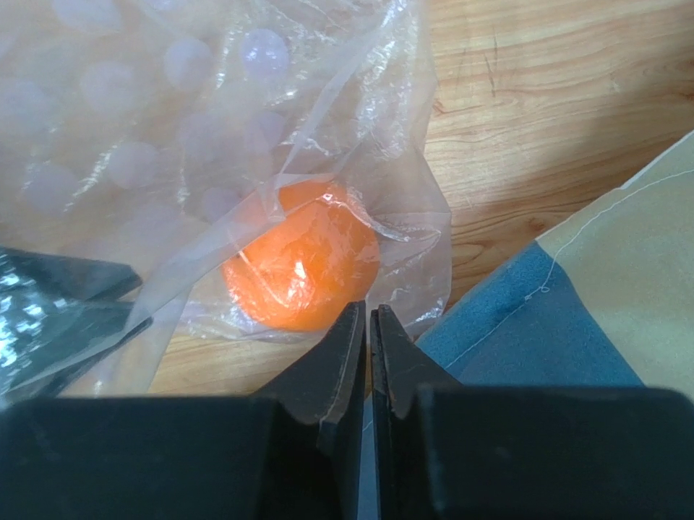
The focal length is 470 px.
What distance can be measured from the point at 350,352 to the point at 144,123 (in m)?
0.213

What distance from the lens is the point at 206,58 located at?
24.3 centimetres

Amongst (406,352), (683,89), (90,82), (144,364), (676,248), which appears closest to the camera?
(406,352)

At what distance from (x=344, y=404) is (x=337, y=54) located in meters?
0.202

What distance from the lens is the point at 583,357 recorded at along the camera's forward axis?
152 millimetres

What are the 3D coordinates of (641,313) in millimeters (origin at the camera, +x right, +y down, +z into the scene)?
(96, 17, 146)

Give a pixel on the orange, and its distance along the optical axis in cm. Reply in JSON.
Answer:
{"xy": [301, 271], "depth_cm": 20.8}

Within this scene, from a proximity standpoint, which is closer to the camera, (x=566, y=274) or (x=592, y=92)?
(x=566, y=274)

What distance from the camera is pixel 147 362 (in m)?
0.306

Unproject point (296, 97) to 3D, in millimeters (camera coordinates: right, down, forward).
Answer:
(-26, -84, 241)

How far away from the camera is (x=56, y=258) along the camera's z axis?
0.220 m

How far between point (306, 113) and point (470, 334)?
138 mm

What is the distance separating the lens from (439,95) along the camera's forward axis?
236 mm

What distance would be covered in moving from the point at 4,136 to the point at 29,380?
15.1 cm

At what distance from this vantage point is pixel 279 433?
4.0 centimetres

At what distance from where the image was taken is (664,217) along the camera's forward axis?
160mm

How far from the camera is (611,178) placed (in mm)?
238

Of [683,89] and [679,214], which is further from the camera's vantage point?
[683,89]
